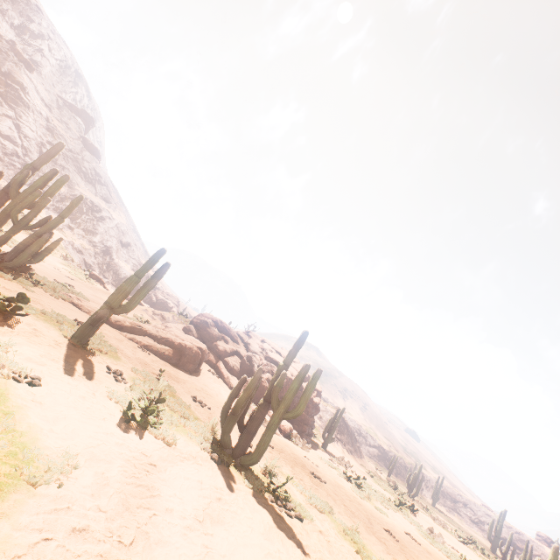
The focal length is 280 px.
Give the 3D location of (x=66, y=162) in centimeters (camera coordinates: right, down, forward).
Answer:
(-3239, -1789, 4256)

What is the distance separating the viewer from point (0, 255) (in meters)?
10.3

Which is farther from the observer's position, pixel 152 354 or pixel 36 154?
pixel 36 154

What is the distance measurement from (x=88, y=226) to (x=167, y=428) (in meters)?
42.6

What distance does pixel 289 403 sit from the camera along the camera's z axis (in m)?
7.36

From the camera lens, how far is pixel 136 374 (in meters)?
8.66

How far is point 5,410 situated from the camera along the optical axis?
11.7 feet

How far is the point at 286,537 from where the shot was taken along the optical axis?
5.16 meters

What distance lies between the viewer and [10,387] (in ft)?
13.5

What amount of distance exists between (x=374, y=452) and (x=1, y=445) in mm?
62495

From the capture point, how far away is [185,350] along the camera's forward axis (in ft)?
46.8

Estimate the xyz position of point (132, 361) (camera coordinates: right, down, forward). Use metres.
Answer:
(-5.08, 2.82, 9.65)

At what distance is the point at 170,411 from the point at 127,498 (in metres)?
4.24

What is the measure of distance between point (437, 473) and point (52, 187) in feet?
274

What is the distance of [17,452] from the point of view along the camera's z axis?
305cm

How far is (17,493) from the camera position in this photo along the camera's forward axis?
2656 millimetres

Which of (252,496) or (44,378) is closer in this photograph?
(44,378)

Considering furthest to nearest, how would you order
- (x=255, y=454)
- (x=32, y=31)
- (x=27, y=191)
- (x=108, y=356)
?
(x=32, y=31), (x=27, y=191), (x=108, y=356), (x=255, y=454)

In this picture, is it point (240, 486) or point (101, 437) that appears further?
point (240, 486)

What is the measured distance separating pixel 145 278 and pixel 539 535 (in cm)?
8797

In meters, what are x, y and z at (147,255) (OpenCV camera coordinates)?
(-32.31, -6.08, 68.25)

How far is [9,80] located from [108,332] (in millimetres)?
50567

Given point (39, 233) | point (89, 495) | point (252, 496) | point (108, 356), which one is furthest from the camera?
point (39, 233)
